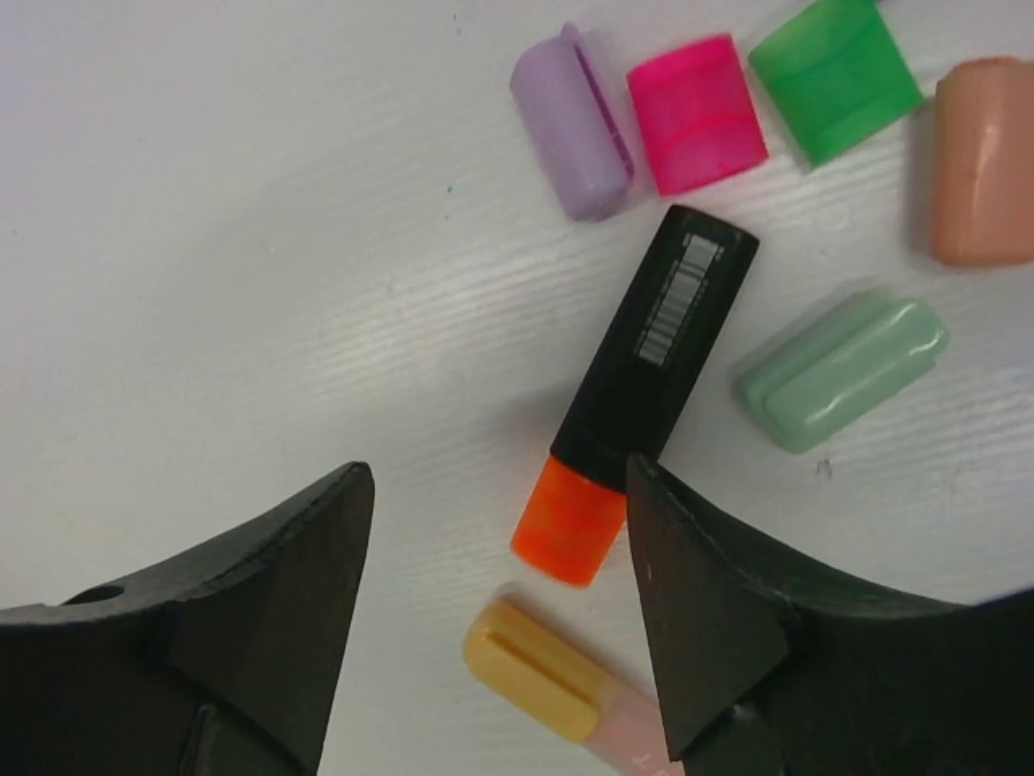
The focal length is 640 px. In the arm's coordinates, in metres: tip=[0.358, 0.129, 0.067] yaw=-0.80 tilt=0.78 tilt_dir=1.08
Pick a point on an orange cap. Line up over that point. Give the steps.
Orange cap: at (572, 521)
Going straight down, the gripper lands at: (543, 439)
Offset right in the picture ≈ 0.012 m
Offset up in the picture ≈ -0.020 m
Picture right, in the arm's axes = (cos(yaw), sin(yaw)) = (cos(-0.80), sin(-0.80)) = (0.697, -0.717)
Picture up, in the arm's axes = (-sin(yaw), cos(yaw)) = (0.717, 0.697)
Move = offset right × picture right + offset up × picture up = 0.012 × (0.697, -0.717) + (-0.020) × (0.717, 0.697) = (-0.006, -0.023) m
New position = tip + move = (0.358, 0.129) + (-0.006, -0.023) = (0.352, 0.106) m
Distance to move = √((-0.006)² + (-0.023)²) = 0.024 m
Already lined up (within 0.02 m)? 0.024 ≥ 0.02, so no
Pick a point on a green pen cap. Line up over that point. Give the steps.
Green pen cap: at (837, 80)
Going straight down, the gripper lands at: (543, 439)
Offset right in the picture ≈ 0.072 m
Offset up in the picture ≈ 0.087 m
Picture right, in the arm's axes = (cos(yaw), sin(yaw)) = (cos(-0.80), sin(-0.80)) = (0.697, -0.717)
Picture up, in the arm's axes = (-sin(yaw), cos(yaw)) = (0.717, 0.697)
Move = offset right × picture right + offset up × picture up = 0.072 × (0.697, -0.717) + 0.087 × (0.717, 0.697) = (0.113, 0.009) m
New position = tip + move = (0.358, 0.129) + (0.113, 0.009) = (0.471, 0.138) m
Distance to move = √(0.113² + 0.009²) = 0.113 m
Already lined up (within 0.02 m)? 0.113 ≥ 0.02, so no
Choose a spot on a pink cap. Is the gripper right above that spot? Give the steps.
Pink cap: at (690, 96)
Going straight down, the gripper lands at: (543, 439)
Offset right in the picture ≈ 0.041 m
Offset up in the picture ≈ 0.087 m
Picture right, in the arm's axes = (cos(yaw), sin(yaw)) = (cos(-0.80), sin(-0.80)) = (0.697, -0.717)
Picture up, in the arm's axes = (-sin(yaw), cos(yaw)) = (0.717, 0.697)
Move = offset right × picture right + offset up × picture up = 0.041 × (0.697, -0.717) + 0.087 × (0.717, 0.697) = (0.091, 0.031) m
New position = tip + move = (0.358, 0.129) + (0.091, 0.031) = (0.449, 0.160) m
Distance to move = √(0.091² + 0.031²) = 0.096 m
Lined up (within 0.02 m)? 0.096 ≥ 0.02, so no
